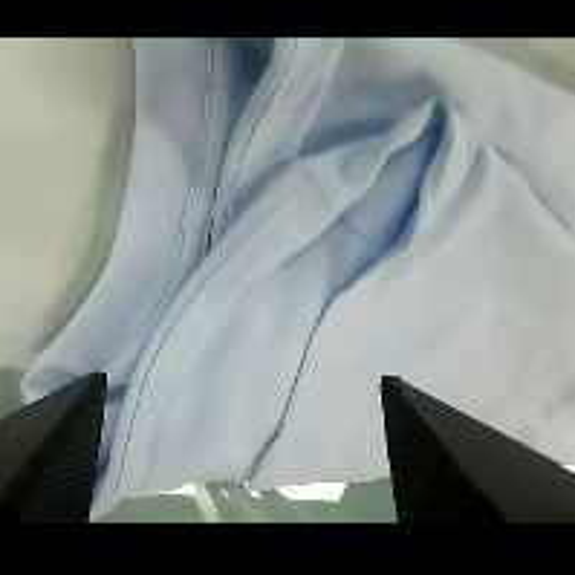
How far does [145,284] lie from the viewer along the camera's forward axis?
0.761ft

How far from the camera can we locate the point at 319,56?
0.23 metres

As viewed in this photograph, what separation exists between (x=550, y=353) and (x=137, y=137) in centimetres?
26.1

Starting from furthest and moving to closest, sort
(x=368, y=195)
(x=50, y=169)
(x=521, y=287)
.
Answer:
(x=521, y=287) → (x=368, y=195) → (x=50, y=169)

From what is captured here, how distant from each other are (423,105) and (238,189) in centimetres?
8.1

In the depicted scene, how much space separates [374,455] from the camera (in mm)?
332

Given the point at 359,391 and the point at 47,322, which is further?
the point at 359,391

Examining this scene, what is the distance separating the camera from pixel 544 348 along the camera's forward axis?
37.1cm

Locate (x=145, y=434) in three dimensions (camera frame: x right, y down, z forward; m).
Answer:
(-0.051, 0.053, 0.248)

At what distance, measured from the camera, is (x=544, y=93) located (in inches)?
11.57

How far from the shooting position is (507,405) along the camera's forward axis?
0.38 m

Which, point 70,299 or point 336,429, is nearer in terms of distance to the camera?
point 70,299

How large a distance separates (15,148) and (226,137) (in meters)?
0.07

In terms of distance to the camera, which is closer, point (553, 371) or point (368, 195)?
point (368, 195)

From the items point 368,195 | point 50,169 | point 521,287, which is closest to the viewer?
point 50,169

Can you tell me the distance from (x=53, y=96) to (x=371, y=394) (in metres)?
0.19

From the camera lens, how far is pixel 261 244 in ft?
0.81

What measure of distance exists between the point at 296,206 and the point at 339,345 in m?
0.07

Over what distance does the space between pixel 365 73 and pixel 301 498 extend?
19.1 cm

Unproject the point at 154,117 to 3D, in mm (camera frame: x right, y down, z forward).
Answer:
(-41, -53, 212)

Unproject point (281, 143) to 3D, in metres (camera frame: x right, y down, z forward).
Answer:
(-0.002, -0.050, 0.238)

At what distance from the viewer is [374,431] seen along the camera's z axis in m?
0.33

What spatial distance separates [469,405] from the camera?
0.36 metres
